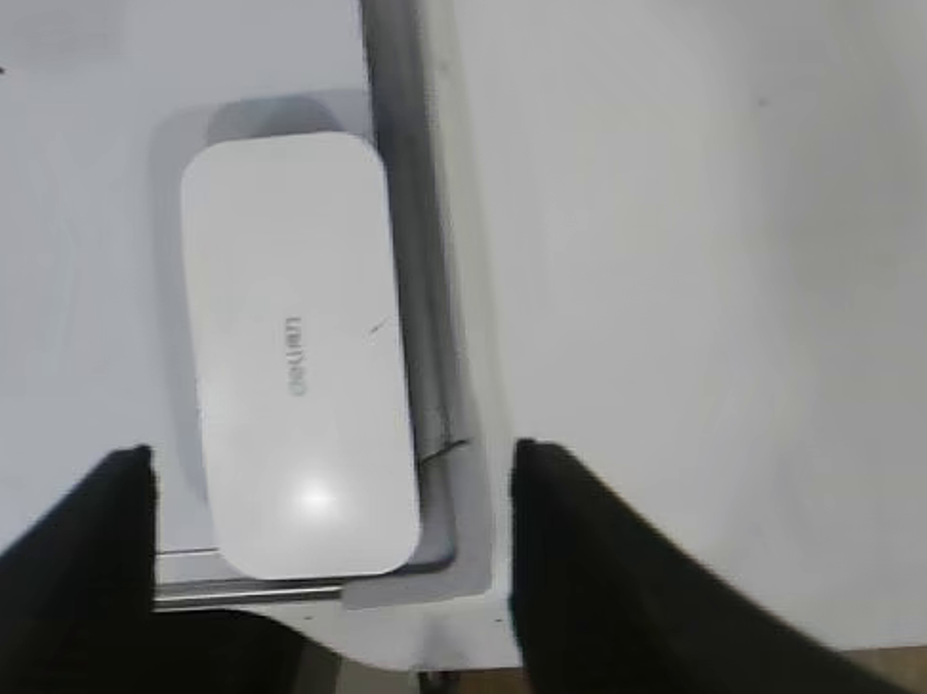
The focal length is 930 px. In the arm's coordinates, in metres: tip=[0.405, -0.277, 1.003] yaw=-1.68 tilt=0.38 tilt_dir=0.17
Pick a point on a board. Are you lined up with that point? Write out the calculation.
Board: pixel (676, 229)
Spot straight below the gripper: (372, 364)
Offset right in the image ≈ 0.095 m
Offset up in the image ≈ 0.040 m
Image right, in the arm's axes = (cos(yaw), sin(yaw)) = (cos(-1.68), sin(-1.68)) = (-0.109, -0.994)
Image up, in the arm's axes = (-sin(yaw), cos(yaw)) = (0.994, -0.109)
Move = offset right × image right + offset up × image up = 0.095 × (-0.109, -0.994) + 0.040 × (0.994, -0.109) = (0.029, -0.099) m
New position = tip + move = (0.405, -0.277) + (0.029, -0.099) = (0.434, -0.376) m
Length of the move = √(0.029² + (-0.099)²) = 0.103 m
Lined up (within 0.02 m)? 0.103 ≥ 0.02, so no
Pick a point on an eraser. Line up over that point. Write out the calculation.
Eraser: pixel (294, 353)
Spot straight below the gripper: (372, 364)
Offset right in the image ≈ -0.022 m
Offset up in the image ≈ 0.003 m
Image right, in the arm's axes = (cos(yaw), sin(yaw)) = (cos(-1.68), sin(-1.68)) = (-0.109, -0.994)
Image up, in the arm's axes = (-sin(yaw), cos(yaw)) = (0.994, -0.109)
Move = offset right × image right + offset up × image up = -0.022 × (-0.109, -0.994) + 0.003 × (0.994, -0.109) = (0.005, 0.022) m
New position = tip + move = (0.405, -0.277) + (0.005, 0.022) = (0.410, -0.255) m
Length of the move = √(0.005² + 0.022²) = 0.023 m
Lined up before the move (within 0.02 m)? 0.023 ≥ 0.02, so no
